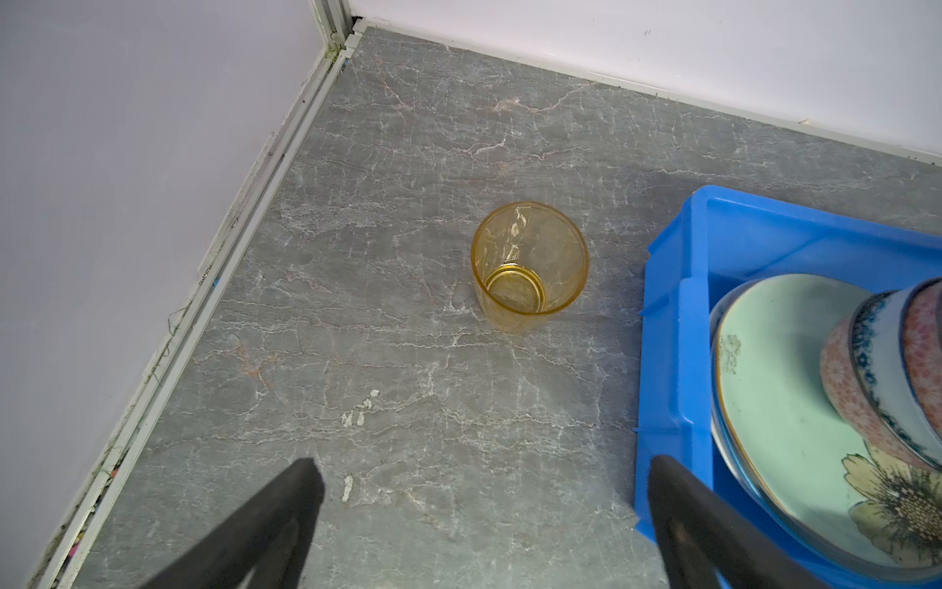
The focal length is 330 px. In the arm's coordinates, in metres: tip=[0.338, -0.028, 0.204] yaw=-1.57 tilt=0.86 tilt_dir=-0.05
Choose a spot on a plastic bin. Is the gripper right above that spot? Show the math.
Plastic bin: at (737, 238)
Where the gripper would land: (458, 453)
Offset right in the picture ≈ 0.231 m
Offset up in the picture ≈ 0.156 m
Picture right, in the arm's axes = (cos(yaw), sin(yaw)) = (cos(-1.57), sin(-1.57)) = (0.001, -1.000)
Picture up, in the arm's axes = (-sin(yaw), cos(yaw)) = (1.000, 0.001)
Move = offset right * picture right + offset up * picture up = 0.231 * (0.001, -1.000) + 0.156 * (1.000, 0.001) = (0.156, -0.231) m
New position = tip + move = (0.338, -0.028) + (0.156, -0.231) = (0.494, -0.259) m
Length of the move = sqrt(0.156^2 + (-0.231)^2) = 0.279 m
Lined up (within 0.02 m)? 0.279 >= 0.02, so no
